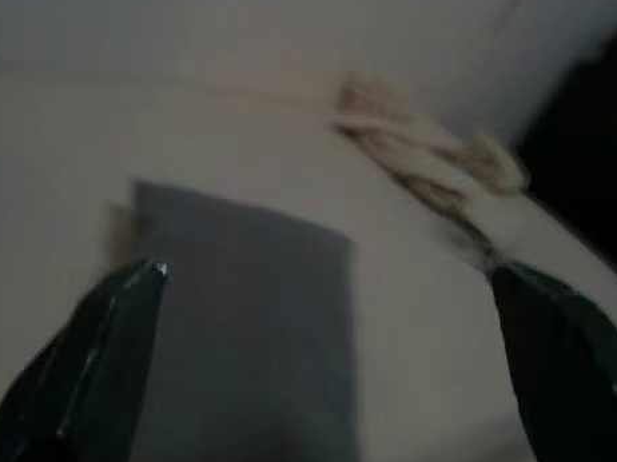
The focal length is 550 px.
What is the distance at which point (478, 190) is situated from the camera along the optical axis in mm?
1037

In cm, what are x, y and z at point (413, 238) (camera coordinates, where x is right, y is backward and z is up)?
(16.9, -88.5, -1.2)

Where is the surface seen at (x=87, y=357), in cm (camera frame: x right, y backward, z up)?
(-3.1, -7.5, -1.8)

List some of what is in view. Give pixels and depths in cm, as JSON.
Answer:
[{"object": "pillow", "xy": [242, 342], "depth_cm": 45.3}]

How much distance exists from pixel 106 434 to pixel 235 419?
0.34 metres

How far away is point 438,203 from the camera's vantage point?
101.7 cm

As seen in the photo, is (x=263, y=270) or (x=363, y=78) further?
(x=363, y=78)

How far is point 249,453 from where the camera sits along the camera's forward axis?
1.269 feet

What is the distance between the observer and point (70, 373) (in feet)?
0.24

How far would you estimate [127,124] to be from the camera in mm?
821

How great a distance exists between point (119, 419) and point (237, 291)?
0.41m

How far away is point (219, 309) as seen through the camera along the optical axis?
472 mm

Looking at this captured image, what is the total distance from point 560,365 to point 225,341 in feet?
1.26

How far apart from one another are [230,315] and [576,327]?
40.6 cm

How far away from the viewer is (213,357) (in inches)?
17.07

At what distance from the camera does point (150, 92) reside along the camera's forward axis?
91.5 centimetres

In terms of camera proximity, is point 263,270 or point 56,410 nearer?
point 56,410

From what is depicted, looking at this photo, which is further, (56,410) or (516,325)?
(516,325)
